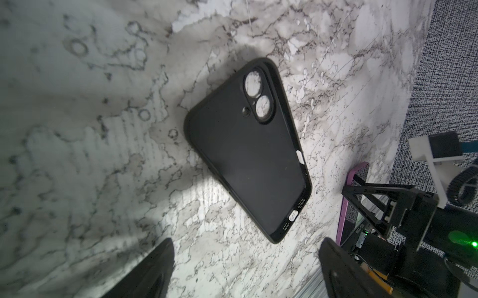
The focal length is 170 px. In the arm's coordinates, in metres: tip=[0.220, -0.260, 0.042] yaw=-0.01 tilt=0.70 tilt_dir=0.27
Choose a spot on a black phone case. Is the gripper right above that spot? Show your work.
Black phone case: pixel (248, 147)
Going straight down, the gripper lands at: (211, 216)
Offset right in the picture: about 0.033 m
Offset up in the picture: about 0.043 m
Picture right, in the arm's axes = (cos(yaw), sin(yaw)) = (cos(-0.01), sin(-0.01)) = (1.000, -0.010)
Picture up, in the arm's axes = (-sin(yaw), cos(yaw)) = (0.010, 1.000)
Move = offset right * picture right + offset up * picture up = 0.033 * (1.000, -0.010) + 0.043 * (0.010, 1.000) = (0.033, 0.043) m
New position = tip + move = (0.220, -0.260) + (0.033, 0.043) = (0.253, -0.217) m
Length of the move = sqrt(0.033^2 + 0.043^2) = 0.054 m
Lined up (within 0.02 m)? 0.054 >= 0.02, so no
